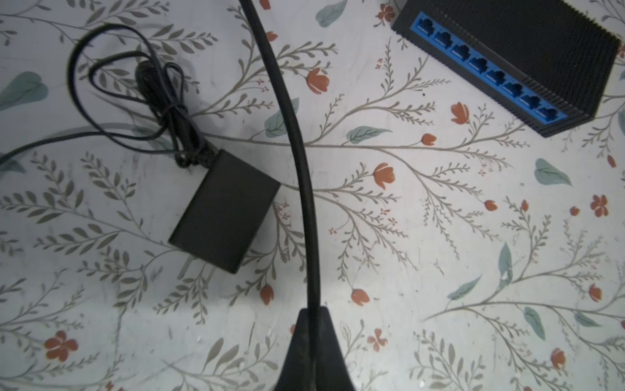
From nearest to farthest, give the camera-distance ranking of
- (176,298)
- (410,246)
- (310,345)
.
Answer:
(310,345) → (176,298) → (410,246)

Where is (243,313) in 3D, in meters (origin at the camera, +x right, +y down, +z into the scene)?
(-0.040, 0.065, 0.128)

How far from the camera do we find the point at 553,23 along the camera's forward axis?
0.145 meters

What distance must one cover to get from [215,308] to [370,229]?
10.3cm

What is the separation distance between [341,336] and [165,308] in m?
0.103

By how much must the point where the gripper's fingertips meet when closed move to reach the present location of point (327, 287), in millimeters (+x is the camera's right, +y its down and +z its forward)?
(10, 2, 41)

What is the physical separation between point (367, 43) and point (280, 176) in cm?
10.9

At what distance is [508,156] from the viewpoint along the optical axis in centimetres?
16.1

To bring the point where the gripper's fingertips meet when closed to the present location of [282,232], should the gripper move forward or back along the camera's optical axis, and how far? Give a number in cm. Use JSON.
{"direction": "forward", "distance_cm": 4.2}

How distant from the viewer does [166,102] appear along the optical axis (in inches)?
4.72

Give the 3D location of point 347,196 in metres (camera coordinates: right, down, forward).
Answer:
(0.022, 0.001, 0.143)

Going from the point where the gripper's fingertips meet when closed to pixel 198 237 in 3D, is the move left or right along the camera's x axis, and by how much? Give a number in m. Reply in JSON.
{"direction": "left", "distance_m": 0.053}

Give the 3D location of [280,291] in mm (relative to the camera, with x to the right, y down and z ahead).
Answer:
(-19, 54, 132)

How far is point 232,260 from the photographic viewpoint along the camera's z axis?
0.106m

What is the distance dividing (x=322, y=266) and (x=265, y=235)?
0.128 feet

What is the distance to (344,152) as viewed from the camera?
146 millimetres

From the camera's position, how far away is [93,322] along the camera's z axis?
0.118 metres

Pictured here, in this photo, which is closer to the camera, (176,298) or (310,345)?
(310,345)

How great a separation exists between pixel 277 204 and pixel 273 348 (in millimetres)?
78

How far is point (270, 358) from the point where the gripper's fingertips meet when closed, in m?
0.055

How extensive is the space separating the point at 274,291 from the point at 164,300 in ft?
0.201

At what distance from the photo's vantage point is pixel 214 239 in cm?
10.5

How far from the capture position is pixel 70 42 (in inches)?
5.20

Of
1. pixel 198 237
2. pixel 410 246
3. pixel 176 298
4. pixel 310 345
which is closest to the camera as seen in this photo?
pixel 310 345

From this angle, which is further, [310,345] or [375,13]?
[375,13]

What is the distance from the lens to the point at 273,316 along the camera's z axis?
13.0cm
